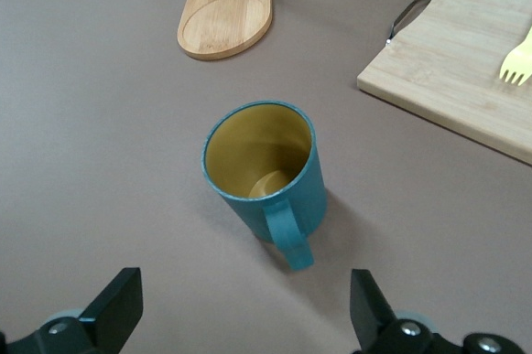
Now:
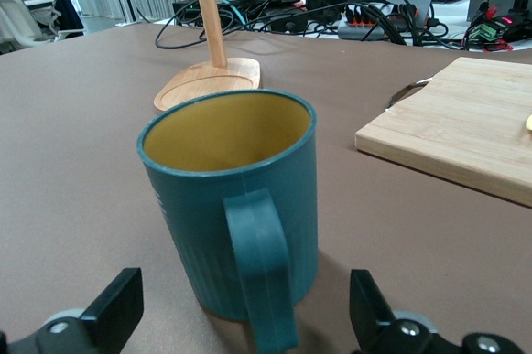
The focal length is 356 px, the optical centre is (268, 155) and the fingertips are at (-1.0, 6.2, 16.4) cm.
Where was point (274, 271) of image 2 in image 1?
[296, 246]
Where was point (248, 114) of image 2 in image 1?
[267, 124]
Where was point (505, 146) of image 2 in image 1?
[479, 90]
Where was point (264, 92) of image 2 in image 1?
[275, 104]
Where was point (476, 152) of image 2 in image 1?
[453, 97]
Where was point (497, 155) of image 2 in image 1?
[469, 101]
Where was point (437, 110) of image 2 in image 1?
[431, 43]
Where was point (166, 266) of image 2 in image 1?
[223, 207]
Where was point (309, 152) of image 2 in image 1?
[312, 168]
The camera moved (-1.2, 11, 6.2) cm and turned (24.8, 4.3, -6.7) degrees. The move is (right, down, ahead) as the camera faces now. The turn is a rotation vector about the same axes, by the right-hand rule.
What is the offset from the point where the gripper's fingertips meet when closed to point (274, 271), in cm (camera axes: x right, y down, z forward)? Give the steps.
Match in image 1: (296, 246)
Lens distortion: small
Without the rotation = (296, 246) rotated by (-24.8, -4.3, 6.7) degrees = (248, 446)
Shift in y = 446 - 271 = 175 px
Pixels from centre = 446 - 155 = 291 px
Depth = (focal length × move down - pixels from centre × move ahead) / shift = (356 × 11 - 291 × 6.2) / 175 = (3916 - 1804.2) / 175 = 2111.8 / 175 = 12.1 cm
Right of the camera = (x - centre x) × depth / focal length = (274 - 268) × 12.1 / 356 = 0.2 cm
Down from the camera = (y - centre y) × depth / focal length = (271 - 155) × 12.1 / 356 = 3.9 cm
From the fingertips = (right, down, depth) - fingertips = (0.2, 3.9, 12.1) - (-1.0, 6.2, 16.4) = (1.2, -2.3, -4.3) cm
Would the fingertips close on that exact spot? no
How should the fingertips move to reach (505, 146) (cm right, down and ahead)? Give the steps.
Match in image 1: (479, 90)
Lens distortion: small
Without the rotation = (479, 90) rotated by (-24.8, -4.3, 6.7) degrees = (447, 270)
Shift in y = 270 - 146 = 124 px
Pixels from centre = 270 - 155 = 115 px
Depth = (focal length × move down - pixels from centre × move ahead) / shift = (356 × 11 - 115 × 6.2) / 124 = (3916 - 713) / 124 = 3203 / 124 = 25.8 cm
Right of the camera ≈ 17.4 cm
Down from the camera ≈ -0.7 cm
From the fingertips = (right, down, depth) - fingertips = (17.4, -0.7, 25.8) - (-1.0, 6.2, 16.4) = (18.4, -6.9, 9.4) cm
Would the fingertips close on that exact spot? no
